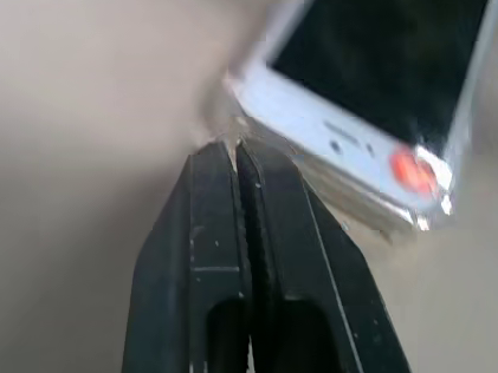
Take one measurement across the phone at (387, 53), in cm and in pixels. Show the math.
Actual size ≈ 6.0 cm
Edge pixels: (283, 1), (473, 96)
Size in the image = √((473 − 283)² + (96 − 1)²) = 212 px
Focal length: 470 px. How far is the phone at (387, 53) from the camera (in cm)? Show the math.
Distance from the camera = focal length × actual size / size in the image = 470 × 6.0 / 212 = 13.3 cm
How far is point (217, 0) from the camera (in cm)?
13.6
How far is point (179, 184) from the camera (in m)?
0.076
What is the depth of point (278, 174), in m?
0.075
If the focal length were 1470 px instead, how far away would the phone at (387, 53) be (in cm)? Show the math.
Distance from the camera = focal length × actual size / size in the image = 1470 × 6.0 / 212 = 41.6 cm
